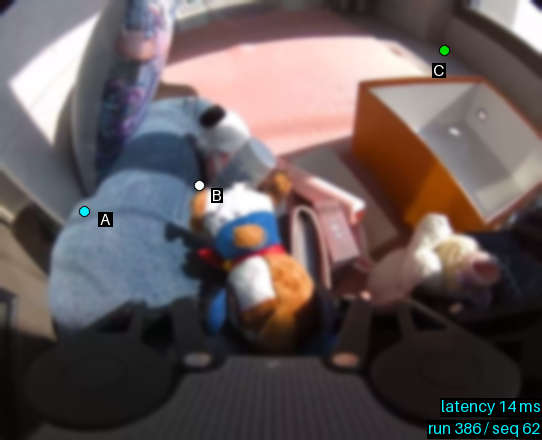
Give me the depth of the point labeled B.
0.290 m

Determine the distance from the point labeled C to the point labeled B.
0.976 m

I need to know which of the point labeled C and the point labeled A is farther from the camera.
The point labeled C

